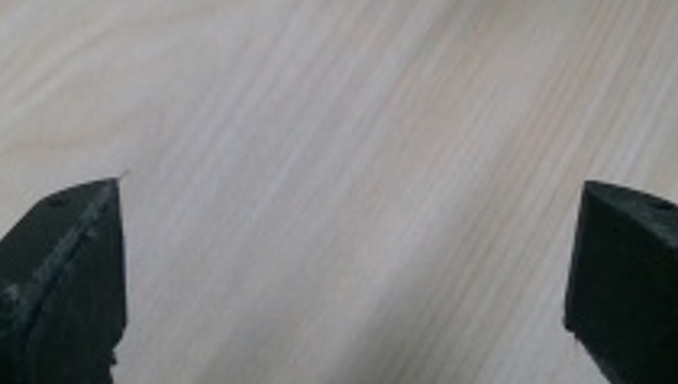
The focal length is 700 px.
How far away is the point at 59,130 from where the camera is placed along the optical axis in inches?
5.95

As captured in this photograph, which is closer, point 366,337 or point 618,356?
point 618,356

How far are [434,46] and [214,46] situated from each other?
5.2cm

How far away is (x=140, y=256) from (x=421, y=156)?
6.3 centimetres

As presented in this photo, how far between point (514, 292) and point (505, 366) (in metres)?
0.015

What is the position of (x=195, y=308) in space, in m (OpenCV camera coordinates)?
(-0.028, 0.023, 0.136)

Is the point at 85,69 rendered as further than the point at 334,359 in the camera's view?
Yes

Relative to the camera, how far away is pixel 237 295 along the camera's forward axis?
0.137 metres

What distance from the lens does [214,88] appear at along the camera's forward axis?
15.9 centimetres

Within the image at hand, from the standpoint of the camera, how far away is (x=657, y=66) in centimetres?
16.9

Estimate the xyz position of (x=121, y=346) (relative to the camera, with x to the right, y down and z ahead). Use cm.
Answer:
(-4.2, 3.0, 13.1)

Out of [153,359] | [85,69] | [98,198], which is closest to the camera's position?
[98,198]

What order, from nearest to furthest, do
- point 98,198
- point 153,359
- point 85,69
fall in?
point 98,198, point 153,359, point 85,69

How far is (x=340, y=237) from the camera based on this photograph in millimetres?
144

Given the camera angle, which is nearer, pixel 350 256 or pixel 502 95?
pixel 350 256

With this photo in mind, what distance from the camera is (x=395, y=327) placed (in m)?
0.137

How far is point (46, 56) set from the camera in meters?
0.160

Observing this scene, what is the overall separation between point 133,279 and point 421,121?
7.1 cm

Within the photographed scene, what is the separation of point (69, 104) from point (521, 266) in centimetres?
10.4

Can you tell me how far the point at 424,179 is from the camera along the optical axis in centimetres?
15.2

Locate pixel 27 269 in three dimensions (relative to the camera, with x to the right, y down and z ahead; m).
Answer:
(-0.032, 0.008, 0.070)

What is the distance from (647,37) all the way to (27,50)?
14.8 centimetres

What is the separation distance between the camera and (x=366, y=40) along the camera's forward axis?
167mm
